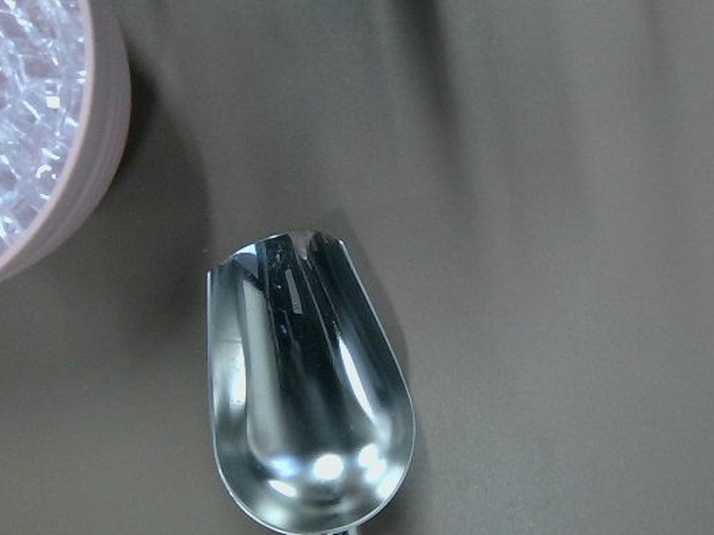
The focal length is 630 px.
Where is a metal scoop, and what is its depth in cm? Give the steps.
Location: (312, 414)
Edge pixels: (215, 444), (412, 427)
Apparent size = √((412 − 215)² + (444 − 427)²) = 198 px
True size ≈ 9.6 cm
Depth = focal length × true size ÷ apparent size = 630 × 9.6 ÷ 198 = 30.5 cm
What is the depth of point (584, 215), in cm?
32.3
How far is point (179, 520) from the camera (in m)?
0.343
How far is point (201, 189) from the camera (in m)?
0.327
